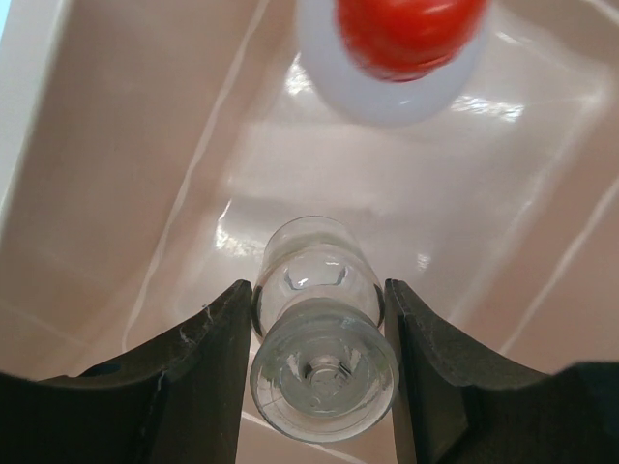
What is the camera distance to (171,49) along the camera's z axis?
12.9 centimetres

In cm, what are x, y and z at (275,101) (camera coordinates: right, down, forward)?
(-1.8, -7.0, 22.7)

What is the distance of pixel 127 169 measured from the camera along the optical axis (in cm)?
14.1

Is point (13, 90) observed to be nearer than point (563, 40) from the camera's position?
Yes

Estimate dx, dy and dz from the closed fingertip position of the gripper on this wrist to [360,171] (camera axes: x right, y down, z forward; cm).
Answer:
(2.4, -5.4, 8.4)

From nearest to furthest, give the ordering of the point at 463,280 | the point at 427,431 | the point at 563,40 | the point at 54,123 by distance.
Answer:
the point at 427,431 → the point at 54,123 → the point at 563,40 → the point at 463,280

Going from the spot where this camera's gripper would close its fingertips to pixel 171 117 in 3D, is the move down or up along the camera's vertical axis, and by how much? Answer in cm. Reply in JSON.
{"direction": "up", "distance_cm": 6.1}

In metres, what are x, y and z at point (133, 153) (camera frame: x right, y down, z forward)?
(-0.056, -0.025, 0.139)

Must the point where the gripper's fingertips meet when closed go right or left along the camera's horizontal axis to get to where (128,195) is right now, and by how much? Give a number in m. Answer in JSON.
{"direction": "left", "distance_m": 0.067}

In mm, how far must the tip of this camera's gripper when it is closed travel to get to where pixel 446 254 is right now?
119

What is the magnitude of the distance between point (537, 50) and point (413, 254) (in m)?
0.126

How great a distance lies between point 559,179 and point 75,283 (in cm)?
23.2

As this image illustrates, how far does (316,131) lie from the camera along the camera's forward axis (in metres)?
0.230

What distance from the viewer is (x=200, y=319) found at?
0.347ft

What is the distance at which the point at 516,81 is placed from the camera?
0.212m

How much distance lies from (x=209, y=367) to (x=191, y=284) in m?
0.172

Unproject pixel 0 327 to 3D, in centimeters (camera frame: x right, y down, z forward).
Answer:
(-8.2, 2.5, 11.7)

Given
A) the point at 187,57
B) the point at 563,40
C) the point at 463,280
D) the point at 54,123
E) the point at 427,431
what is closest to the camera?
the point at 427,431

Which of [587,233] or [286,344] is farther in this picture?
[587,233]

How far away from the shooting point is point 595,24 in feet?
0.578

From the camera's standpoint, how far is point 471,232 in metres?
0.235

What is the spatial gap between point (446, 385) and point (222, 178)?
0.631 ft

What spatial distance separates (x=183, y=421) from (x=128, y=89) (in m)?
0.089

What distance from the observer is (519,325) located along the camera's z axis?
0.209 metres

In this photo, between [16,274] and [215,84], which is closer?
[16,274]

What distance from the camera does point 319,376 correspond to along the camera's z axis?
4.08 inches

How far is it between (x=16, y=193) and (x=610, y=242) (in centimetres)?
21.5
